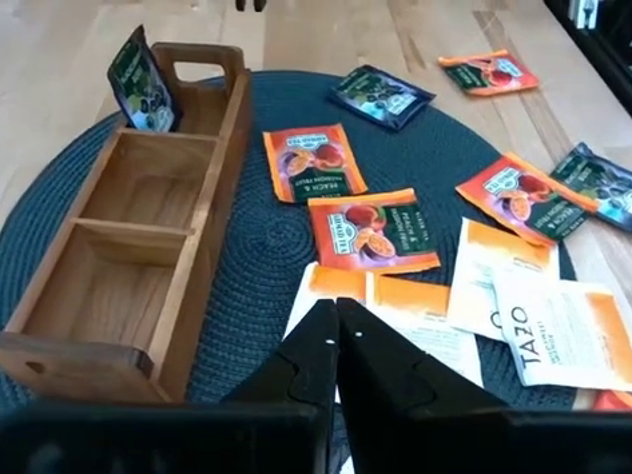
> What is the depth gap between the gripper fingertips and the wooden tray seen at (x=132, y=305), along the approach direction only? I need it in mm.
The wooden tray: 126 millimeters.
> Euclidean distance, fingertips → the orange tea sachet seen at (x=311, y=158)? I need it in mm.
About 238 millimeters from the orange tea sachet seen at (x=311, y=158).
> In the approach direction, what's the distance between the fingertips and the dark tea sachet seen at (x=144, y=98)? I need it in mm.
It's 205 millimeters.
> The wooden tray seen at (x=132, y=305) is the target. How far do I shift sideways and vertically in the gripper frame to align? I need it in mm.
To line the gripper up with the wooden tray seen at (x=132, y=305) in its own frame, it should move 100 millimeters to the left and 63 millimeters down.
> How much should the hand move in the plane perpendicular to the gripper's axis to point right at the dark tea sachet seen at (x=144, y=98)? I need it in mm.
The offset is 105 millimeters to the left and 49 millimeters up.
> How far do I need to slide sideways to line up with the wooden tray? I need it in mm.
My estimate is 100 millimeters to the left.
